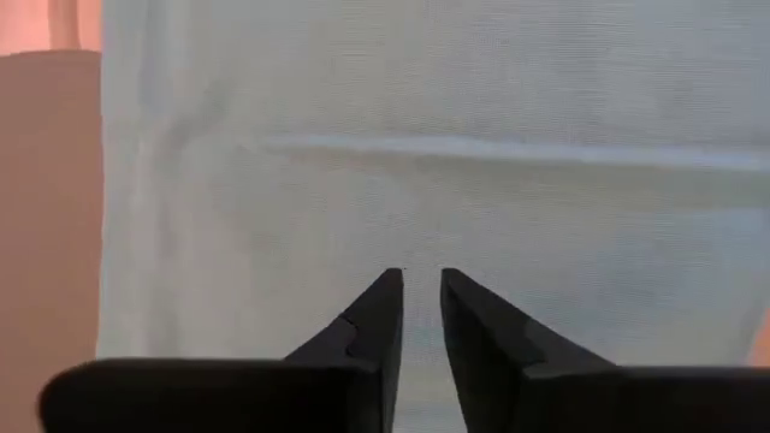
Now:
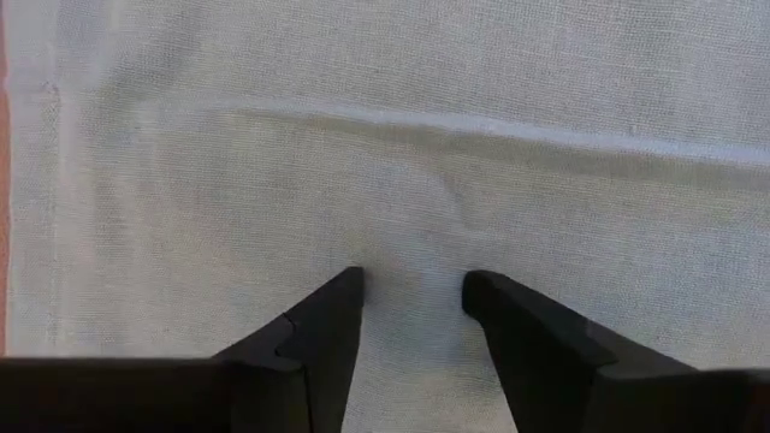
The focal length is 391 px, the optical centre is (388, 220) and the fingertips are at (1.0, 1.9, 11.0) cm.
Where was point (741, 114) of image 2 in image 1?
[654, 121]
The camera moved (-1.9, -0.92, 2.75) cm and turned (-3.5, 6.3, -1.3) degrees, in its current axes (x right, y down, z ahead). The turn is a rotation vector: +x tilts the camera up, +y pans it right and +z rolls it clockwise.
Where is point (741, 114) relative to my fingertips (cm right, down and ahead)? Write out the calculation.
In image 1: (654, 121)
Lens distortion: small
Without the rotation = (654, 121) rotated by (3.5, -6.3, 1.3) degrees = (601, 108)
Disparity in x = 601 − 741 = -140 px
Pixels from centre = 601 − 388 = 213 px
Depth = (focal length × move right − pixels from centre × move ahead) / disparity = (391 × (-1.9) − 213 × 2.75) / (-140) = (-742.9 − 585.75) / (-140) = -1328.65 / (-140) = 9.5 cm
Right of the camera = (x − centre x) × depth / focal length = (741 − 388) × 9.5 / 391 = 8.6 cm
Down from the camera = (y − centre y) × depth / focal length = (114 − 220) × 9.5 / 391 = -2.6 cm
From the fingertips = (right, down, depth) − fingertips = (8.6, -2.6, 9.5) − (1.0, 1.9, 11.0) = (7.6, -4.5, -1.5) cm
Between the fingers? no
